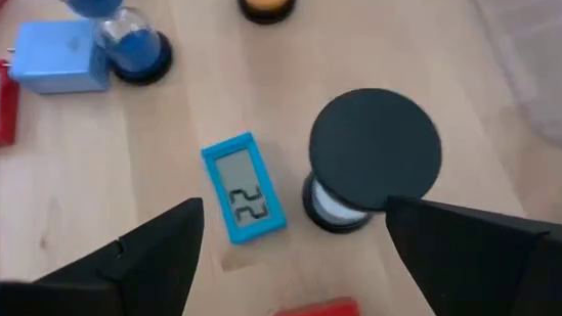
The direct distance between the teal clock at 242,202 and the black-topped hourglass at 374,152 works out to 10.4 centimetres.
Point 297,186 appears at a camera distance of 21.6 centimetres.
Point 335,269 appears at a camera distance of 20.1 centimetres.
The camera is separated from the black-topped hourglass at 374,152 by 11.9 centimetres.
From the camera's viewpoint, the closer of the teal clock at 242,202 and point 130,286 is point 130,286.
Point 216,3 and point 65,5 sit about 12.7 centimetres from each other.
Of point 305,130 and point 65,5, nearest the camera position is point 305,130.
